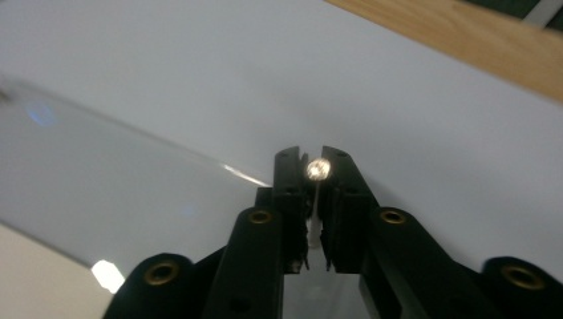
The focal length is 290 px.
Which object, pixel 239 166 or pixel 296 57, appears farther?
pixel 296 57

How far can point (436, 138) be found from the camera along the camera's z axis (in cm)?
14.5

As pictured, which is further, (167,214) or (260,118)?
(260,118)

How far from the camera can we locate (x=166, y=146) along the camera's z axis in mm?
158

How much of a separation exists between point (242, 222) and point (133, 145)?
117mm

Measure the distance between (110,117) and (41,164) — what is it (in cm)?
4.3

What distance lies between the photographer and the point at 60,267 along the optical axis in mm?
130

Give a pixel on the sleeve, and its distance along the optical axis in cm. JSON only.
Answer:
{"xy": [100, 180], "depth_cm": 15.1}

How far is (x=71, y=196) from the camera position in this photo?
0.15 meters

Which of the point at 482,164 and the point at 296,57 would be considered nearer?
the point at 482,164

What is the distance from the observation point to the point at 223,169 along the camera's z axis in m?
0.15

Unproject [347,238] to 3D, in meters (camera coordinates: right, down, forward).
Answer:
(0.018, 0.021, 0.078)

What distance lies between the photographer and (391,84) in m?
0.17

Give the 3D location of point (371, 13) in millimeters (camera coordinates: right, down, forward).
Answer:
(70, -113, 225)

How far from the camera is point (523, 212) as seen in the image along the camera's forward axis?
4.89 inches

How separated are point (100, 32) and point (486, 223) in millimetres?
270

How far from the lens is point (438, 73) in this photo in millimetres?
165

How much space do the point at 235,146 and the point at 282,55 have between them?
7.2 cm
